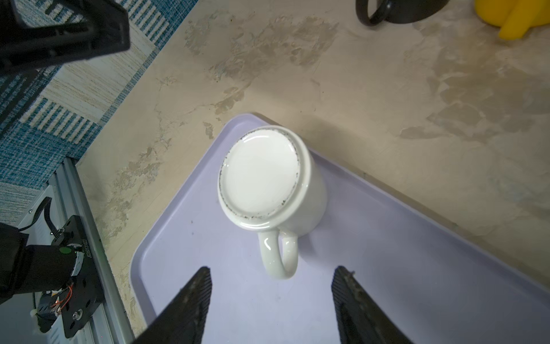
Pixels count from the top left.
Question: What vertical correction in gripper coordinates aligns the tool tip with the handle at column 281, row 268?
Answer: For the arm to point straight at the handle at column 281, row 268, its up/down shift in the gripper's frame is 38 mm down.

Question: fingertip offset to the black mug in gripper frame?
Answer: Head 150 mm to the right, 141 mm up and 218 mm forward.

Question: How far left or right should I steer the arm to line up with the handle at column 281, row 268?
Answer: 9 mm to the right or so.

